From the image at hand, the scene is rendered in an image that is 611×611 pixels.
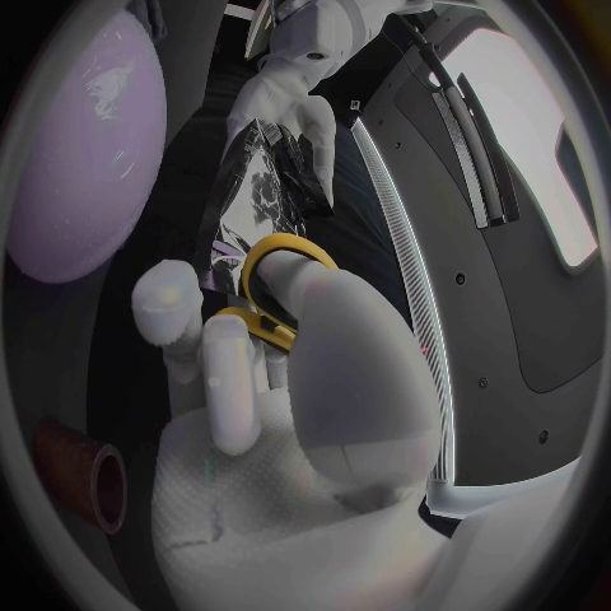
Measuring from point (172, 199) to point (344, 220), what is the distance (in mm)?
1067

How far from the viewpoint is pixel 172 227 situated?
54.2 centimetres

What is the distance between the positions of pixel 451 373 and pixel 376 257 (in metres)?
0.949

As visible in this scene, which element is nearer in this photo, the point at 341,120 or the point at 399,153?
the point at 399,153

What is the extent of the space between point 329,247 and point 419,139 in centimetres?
150.5

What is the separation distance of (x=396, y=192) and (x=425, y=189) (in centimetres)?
32.4

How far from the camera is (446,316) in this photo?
3.451 ft

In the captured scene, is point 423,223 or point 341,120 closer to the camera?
point 423,223

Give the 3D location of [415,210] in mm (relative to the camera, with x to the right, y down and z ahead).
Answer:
(1063, -702, 1287)

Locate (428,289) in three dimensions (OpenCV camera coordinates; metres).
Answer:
(1.062, -0.105, 1.194)

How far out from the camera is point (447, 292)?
3.431ft

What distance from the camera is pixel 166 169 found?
0.571 metres

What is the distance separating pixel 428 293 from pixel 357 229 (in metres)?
0.736

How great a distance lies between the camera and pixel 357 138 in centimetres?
194.1

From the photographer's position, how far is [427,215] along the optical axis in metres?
1.191

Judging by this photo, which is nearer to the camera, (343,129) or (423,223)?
(423,223)

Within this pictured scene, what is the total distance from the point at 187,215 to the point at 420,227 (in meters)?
1.695

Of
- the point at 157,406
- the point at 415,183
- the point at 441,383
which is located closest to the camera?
the point at 157,406

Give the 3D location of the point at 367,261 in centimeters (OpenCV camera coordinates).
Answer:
(49.0, -25.7, 119.1)

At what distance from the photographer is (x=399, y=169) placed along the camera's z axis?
1.422 metres

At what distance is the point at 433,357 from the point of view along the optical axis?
3.587 ft

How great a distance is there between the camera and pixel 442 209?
106.1cm

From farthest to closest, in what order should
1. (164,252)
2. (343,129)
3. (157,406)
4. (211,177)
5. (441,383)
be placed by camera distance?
(343,129), (441,383), (211,177), (164,252), (157,406)
